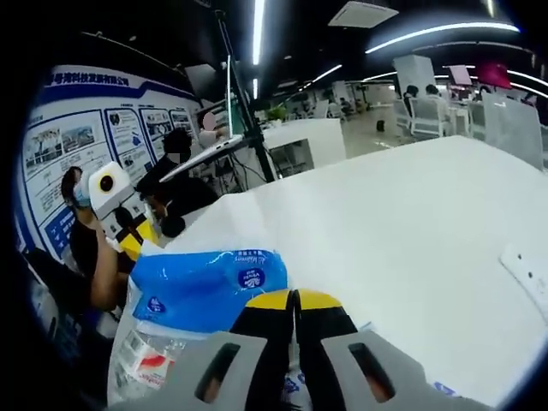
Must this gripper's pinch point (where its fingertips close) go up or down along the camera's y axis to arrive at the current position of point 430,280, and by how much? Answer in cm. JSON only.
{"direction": "down", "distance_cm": 2.1}

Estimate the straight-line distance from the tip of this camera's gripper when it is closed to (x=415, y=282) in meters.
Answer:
0.12

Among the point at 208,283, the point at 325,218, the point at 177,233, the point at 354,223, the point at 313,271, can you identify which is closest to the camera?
the point at 208,283

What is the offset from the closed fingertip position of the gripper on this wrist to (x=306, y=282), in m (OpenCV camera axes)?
(0.004, 0.029, 0.069)

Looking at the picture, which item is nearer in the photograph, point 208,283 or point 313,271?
point 208,283

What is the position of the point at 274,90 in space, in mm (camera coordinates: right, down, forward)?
(-520, -3380, 4397)

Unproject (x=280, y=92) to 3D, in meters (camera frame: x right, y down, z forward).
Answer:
(-0.349, -3.333, 4.434)

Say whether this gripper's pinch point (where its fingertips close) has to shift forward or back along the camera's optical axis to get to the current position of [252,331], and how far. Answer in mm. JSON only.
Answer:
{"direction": "back", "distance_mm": 62}

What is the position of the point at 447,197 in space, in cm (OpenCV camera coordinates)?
(27.4, -2.0, 23.5)

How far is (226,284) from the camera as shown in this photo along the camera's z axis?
121 mm

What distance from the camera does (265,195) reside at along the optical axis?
43.5 cm

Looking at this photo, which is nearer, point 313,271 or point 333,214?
point 313,271

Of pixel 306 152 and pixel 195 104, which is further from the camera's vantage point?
pixel 195 104

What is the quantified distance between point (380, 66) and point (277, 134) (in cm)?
464.2

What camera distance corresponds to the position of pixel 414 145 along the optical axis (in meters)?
0.50

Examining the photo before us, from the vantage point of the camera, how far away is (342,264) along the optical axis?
204mm

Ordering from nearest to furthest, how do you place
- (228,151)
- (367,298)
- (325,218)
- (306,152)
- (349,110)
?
1. (367,298)
2. (325,218)
3. (228,151)
4. (306,152)
5. (349,110)

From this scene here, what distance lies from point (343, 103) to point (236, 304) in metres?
5.75

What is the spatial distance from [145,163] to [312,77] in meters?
4.77

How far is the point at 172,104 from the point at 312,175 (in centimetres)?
380.5

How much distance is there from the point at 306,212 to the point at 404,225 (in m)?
0.17

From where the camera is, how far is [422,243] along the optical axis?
18.5 centimetres

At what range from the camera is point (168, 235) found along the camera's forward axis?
1.241 ft

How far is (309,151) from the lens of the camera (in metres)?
1.85

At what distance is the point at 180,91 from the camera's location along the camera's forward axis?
2.94 metres

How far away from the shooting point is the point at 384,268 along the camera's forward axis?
0.586ft

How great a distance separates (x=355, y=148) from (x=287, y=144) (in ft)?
6.47
